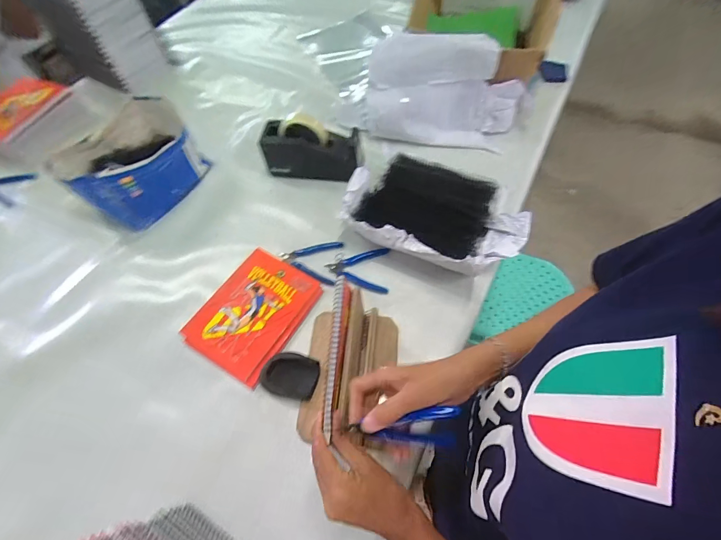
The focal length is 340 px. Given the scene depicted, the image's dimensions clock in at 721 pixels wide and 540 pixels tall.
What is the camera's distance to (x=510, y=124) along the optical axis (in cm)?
73.9

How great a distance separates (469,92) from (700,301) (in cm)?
60.7

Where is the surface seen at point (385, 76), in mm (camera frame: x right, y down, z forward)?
(51, -385, 687)

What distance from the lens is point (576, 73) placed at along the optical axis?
801 mm

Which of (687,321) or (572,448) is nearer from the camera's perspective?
(687,321)

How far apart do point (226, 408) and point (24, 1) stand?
3.414 ft

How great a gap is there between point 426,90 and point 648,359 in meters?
0.630

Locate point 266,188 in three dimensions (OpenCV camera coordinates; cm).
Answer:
(-19.5, -16.9, 71.3)

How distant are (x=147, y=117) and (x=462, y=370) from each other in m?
0.749

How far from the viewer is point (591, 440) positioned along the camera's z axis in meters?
0.231

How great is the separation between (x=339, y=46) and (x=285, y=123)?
18.34 inches

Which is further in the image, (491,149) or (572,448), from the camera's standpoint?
(491,149)

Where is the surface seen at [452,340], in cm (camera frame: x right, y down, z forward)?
(14.6, 11.3, 54.9)

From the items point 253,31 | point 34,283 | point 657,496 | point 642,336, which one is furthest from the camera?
point 253,31

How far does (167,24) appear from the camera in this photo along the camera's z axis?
106.7 cm

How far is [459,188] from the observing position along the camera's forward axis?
2.157 feet

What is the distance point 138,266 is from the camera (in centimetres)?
61.3

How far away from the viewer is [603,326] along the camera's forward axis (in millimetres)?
263

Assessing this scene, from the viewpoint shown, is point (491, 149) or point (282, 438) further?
point (491, 149)

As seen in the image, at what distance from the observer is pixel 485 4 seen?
0.784 metres

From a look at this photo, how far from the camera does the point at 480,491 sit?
30.6 centimetres

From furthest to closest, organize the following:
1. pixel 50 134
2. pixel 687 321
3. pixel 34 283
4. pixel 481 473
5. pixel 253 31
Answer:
pixel 253 31, pixel 50 134, pixel 34 283, pixel 481 473, pixel 687 321

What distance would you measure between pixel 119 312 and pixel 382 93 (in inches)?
24.66
